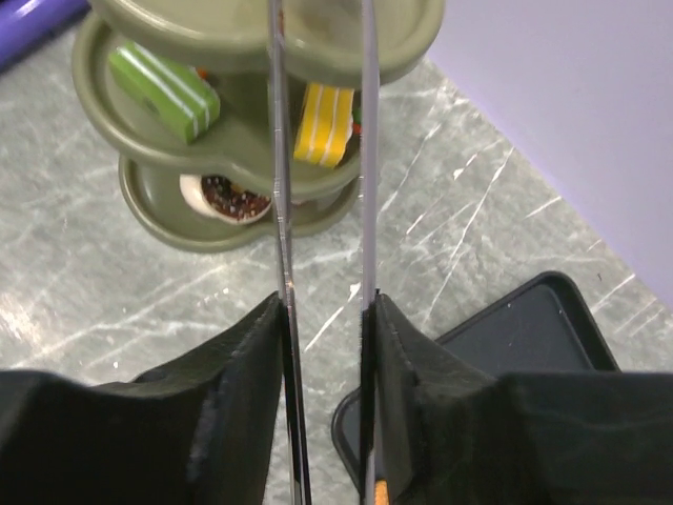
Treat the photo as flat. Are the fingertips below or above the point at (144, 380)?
above
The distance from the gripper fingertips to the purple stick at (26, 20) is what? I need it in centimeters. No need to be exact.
approximately 44 cm
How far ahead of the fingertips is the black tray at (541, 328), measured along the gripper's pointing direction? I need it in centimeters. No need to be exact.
approximately 17 cm
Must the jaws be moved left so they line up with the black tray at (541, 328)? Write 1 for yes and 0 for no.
0
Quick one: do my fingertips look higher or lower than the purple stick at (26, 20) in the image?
lower
